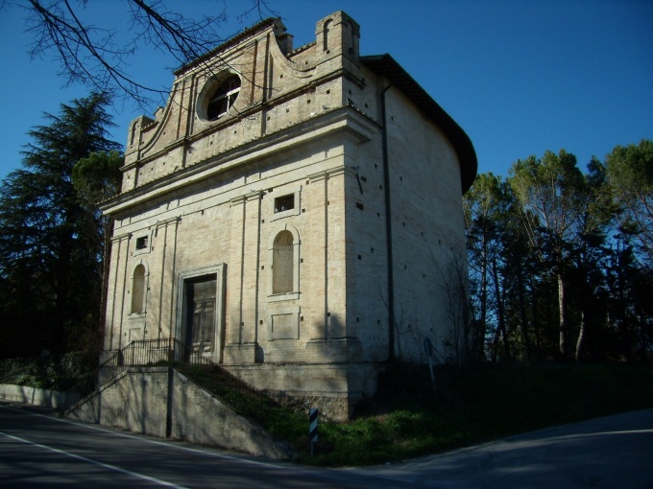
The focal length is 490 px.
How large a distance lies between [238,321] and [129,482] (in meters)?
8.07

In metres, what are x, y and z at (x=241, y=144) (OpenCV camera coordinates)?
(-2.88, -3.40, 16.61)

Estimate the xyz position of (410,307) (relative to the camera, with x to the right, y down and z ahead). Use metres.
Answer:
(2.70, 2.02, 15.77)

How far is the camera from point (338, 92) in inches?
587

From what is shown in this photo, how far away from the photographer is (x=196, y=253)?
17.8 meters

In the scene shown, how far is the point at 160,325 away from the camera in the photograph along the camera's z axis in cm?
1827

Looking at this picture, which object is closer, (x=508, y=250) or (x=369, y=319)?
(x=369, y=319)

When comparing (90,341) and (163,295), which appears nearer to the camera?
(163,295)

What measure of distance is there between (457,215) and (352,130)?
8.98m

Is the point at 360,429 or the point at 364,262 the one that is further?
the point at 364,262

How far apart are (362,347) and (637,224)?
76.4 ft

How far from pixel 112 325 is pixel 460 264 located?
1464 centimetres

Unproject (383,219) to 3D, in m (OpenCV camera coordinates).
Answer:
(1.79, -0.80, 15.37)

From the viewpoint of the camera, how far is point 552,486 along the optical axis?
23.7 feet

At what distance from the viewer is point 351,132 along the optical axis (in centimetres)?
1436

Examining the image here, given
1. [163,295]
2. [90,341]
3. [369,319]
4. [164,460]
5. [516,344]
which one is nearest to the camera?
[164,460]

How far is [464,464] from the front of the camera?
9.20 metres

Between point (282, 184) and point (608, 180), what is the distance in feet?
78.5

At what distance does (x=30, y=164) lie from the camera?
97.2 ft

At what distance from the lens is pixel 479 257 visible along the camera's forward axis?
29.8m

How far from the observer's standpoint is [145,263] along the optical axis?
781 inches

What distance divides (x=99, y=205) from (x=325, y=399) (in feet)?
50.6

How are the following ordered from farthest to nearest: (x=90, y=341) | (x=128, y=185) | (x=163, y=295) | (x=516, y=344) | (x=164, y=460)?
(x=516, y=344)
(x=90, y=341)
(x=128, y=185)
(x=163, y=295)
(x=164, y=460)
